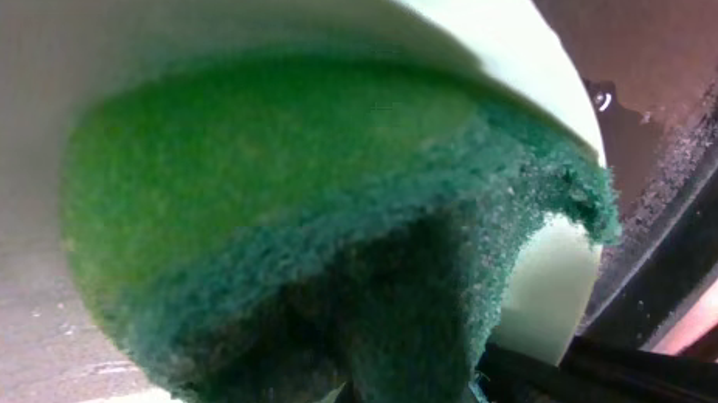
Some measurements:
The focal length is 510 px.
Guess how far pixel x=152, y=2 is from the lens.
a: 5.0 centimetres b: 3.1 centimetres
a
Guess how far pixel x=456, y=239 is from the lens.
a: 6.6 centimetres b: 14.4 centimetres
a
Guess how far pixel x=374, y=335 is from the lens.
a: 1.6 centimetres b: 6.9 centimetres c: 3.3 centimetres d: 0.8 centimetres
b
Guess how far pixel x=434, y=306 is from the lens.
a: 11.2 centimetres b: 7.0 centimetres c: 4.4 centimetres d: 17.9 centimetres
b
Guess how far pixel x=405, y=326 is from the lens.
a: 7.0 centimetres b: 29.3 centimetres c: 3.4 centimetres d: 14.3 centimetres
a
